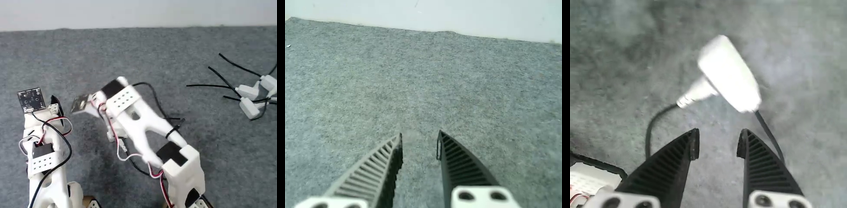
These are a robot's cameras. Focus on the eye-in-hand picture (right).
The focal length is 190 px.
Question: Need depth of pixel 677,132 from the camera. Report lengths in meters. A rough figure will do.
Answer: 0.19

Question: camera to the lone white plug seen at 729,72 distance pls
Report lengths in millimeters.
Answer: 136

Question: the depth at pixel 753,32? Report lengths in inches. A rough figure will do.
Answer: 5

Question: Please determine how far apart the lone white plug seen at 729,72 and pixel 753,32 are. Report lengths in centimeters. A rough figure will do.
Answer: 3

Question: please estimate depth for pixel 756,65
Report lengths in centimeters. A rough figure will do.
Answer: 15

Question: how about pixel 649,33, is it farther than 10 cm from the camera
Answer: Yes

